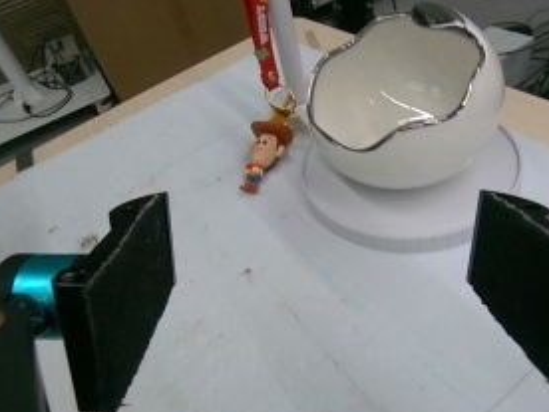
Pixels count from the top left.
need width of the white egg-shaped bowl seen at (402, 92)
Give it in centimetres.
~12.1 centimetres
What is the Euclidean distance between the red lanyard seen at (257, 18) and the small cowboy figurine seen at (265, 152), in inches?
~4.5 inches
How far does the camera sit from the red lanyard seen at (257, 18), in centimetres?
~36.9 centimetres
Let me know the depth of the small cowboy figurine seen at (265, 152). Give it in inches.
~15.0 inches
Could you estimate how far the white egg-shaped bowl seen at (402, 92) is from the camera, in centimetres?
~34.8 centimetres
